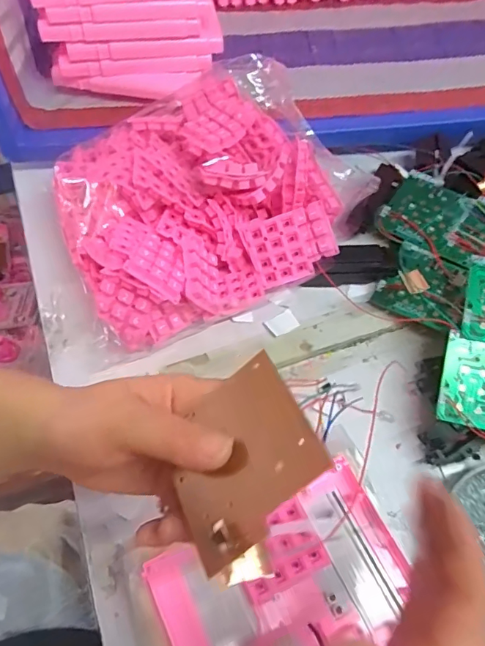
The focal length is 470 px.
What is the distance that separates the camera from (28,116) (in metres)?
0.512

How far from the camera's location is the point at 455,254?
443 millimetres

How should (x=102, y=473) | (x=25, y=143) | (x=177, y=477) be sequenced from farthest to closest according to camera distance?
(x=25, y=143) > (x=102, y=473) > (x=177, y=477)

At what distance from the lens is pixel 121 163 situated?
1.380 feet

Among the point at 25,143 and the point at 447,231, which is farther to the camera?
the point at 25,143

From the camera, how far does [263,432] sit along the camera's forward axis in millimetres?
210

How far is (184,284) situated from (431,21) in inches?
21.68

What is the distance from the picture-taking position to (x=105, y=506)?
0.369 metres

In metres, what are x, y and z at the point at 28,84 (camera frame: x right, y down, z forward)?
(-0.235, -0.261, 0.514)

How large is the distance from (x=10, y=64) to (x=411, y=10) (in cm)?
53.7

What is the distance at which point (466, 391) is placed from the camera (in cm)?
37.5

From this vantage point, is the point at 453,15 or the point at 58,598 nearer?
the point at 58,598

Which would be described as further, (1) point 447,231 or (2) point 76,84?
(2) point 76,84

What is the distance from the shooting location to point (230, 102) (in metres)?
0.434

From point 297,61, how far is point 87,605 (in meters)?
0.627

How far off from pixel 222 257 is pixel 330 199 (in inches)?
4.33

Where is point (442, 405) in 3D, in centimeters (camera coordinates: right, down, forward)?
(16.0, 6.6, 37.6)

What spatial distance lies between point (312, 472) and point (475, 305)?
26.6cm

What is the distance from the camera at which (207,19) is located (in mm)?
485

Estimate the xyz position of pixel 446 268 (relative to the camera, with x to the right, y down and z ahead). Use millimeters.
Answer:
(192, -51, 441)

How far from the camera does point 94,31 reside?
472mm

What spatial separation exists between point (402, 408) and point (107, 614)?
0.284m

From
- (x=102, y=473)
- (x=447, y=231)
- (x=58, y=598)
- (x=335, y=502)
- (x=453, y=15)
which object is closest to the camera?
(x=102, y=473)
